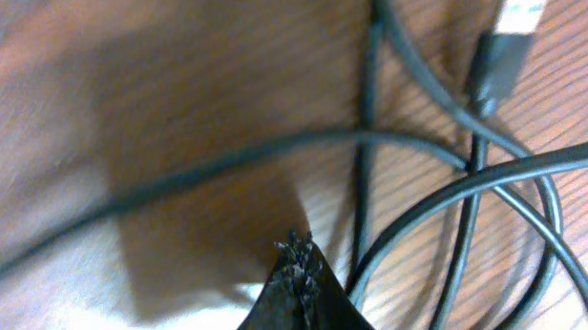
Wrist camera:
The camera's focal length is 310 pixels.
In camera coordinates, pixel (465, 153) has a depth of 10.4cm.
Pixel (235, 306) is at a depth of 9.6cm.
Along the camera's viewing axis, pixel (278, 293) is 7.0cm out.
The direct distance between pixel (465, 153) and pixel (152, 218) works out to 10.0cm.
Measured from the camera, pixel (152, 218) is 8.4cm away.
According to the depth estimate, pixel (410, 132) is 9.7cm from the camera.
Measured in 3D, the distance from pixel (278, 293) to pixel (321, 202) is 3.3cm.
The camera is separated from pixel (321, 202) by 9.5cm.
